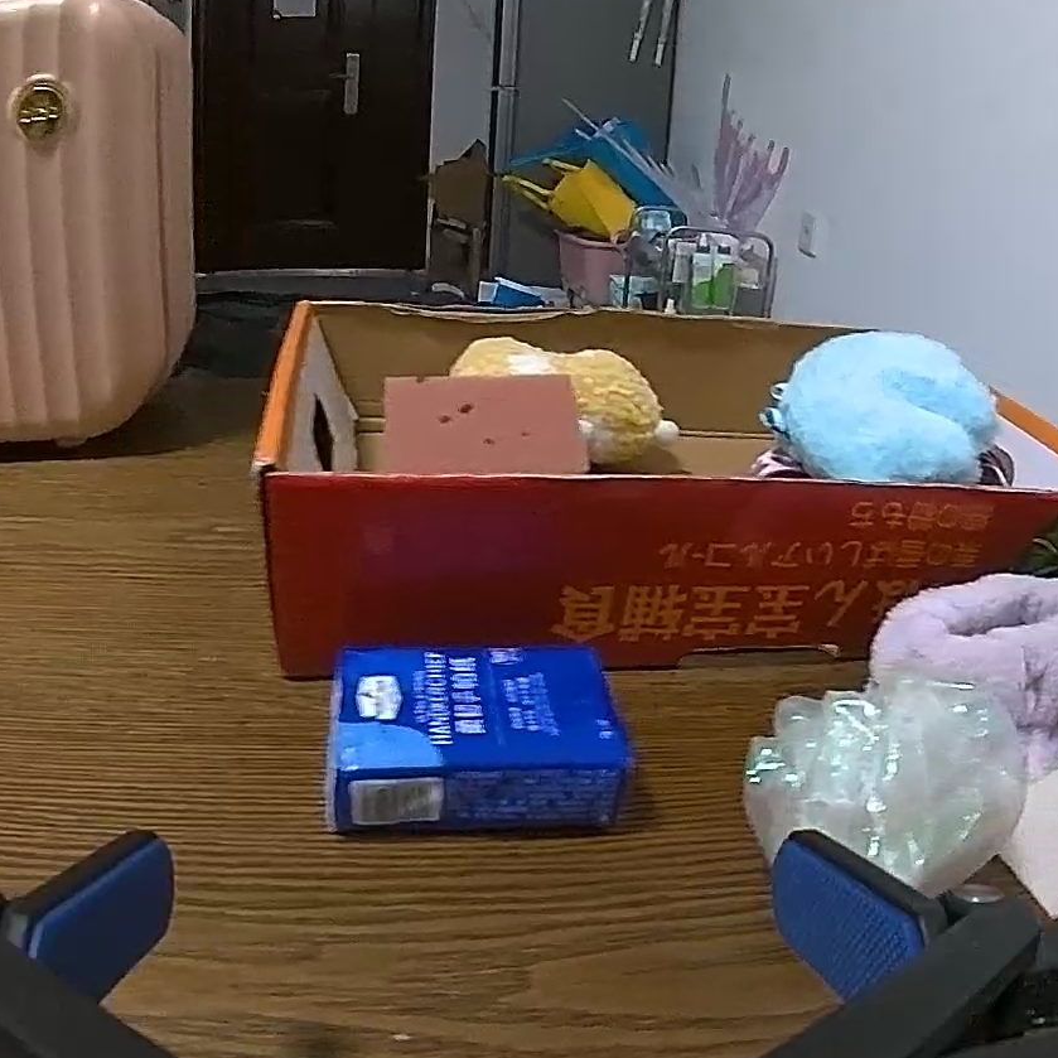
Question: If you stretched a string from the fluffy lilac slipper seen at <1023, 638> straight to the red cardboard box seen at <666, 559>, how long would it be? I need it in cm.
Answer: Around 11.0 cm, point to point.

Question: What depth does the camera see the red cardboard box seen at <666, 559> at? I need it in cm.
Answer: Maybe 28.2 cm.

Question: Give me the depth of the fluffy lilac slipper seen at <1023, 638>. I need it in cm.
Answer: That's 23.1 cm.

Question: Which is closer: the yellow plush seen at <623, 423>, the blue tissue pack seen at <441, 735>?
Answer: That's the blue tissue pack.

